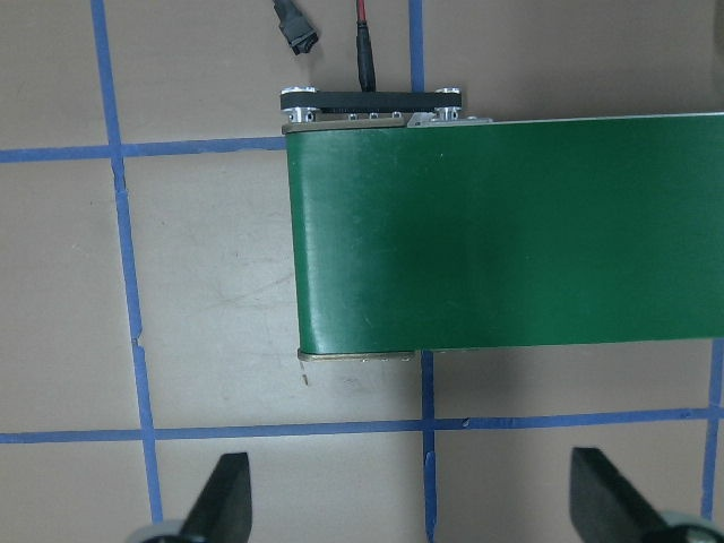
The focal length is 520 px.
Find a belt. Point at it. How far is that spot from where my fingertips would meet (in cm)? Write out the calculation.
Where the fingertips would meet: at (405, 461), depth ≈ 16.0 cm
Belt: at (508, 227), depth ≈ 34.8 cm
Forward = object depth - fingertip depth = 34.8 - 16.0 = 18.8 cm
Right of the fingertips ≈ 8.3 cm
Down from the fingertips ≈ -8.8 cm
Total distance = sqrt(forward^2 + right^2 + down^2) = sqrt(18.8^2 + 8.3^2 + (-8.8)^2) = 22.4 cm
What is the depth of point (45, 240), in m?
0.424
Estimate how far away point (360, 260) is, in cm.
35.2
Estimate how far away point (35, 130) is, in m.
0.409
